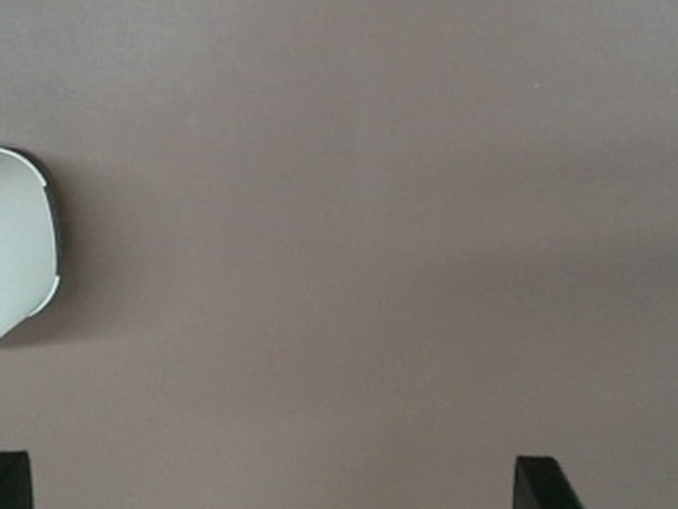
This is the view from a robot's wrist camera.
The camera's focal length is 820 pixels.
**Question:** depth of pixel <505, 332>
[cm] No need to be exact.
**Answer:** 66 cm.

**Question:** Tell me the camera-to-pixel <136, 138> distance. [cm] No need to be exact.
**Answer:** 62 cm.

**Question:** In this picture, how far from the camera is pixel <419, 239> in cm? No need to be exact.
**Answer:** 64 cm.

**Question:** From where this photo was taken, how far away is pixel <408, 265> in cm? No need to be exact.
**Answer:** 65 cm.

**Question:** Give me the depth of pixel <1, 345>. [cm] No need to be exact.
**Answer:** 66 cm.

